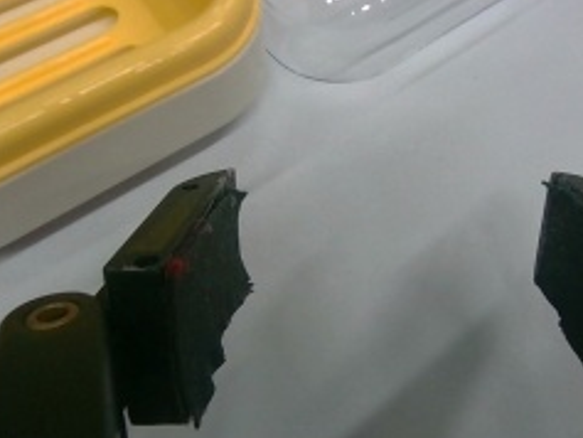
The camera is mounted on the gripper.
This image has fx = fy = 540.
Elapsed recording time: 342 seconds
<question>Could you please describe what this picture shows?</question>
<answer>Two dark gripper fingers with ragged pads are seen above a white surface, on which rest a yellow and white slotted object and a clear plastic object.</answer>
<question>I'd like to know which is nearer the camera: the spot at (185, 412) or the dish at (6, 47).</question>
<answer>The spot at (185, 412) is the nearer one.</answer>
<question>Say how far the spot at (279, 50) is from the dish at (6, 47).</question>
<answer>Roughly 0.071 m.</answer>
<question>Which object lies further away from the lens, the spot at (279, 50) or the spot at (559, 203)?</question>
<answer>My answer is the spot at (279, 50).</answer>
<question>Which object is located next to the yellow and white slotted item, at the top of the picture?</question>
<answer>A clear plastic object</answer>
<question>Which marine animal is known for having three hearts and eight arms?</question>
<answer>The octopus</answer>
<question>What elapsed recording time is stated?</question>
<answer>342 seconds</answer>
